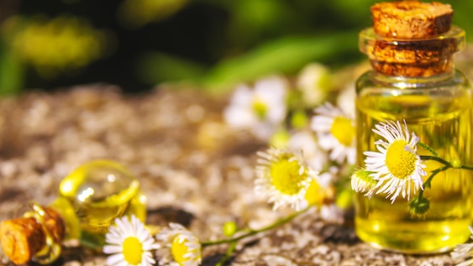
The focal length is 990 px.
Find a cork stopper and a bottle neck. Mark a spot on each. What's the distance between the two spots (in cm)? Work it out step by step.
Cork stopper: pixel (33, 236), depth ≈ 19.0 cm
Bottle neck: pixel (415, 68), depth ≈ 18.1 cm
Gap across the image ≈ 7.8 cm
Depth gap = 19.0 - 18.1 = 0.9 cm
Distance = √(gap across the image² + depth gap²) = √(7.8² + 0.9²) = 7.9 cm
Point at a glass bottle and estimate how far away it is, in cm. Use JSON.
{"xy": [435, 123], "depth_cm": 18.3}
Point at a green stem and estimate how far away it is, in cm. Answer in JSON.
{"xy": [256, 231], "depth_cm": 19.4}
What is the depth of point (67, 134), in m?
0.267
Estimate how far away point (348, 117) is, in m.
0.202
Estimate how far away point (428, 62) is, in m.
0.180
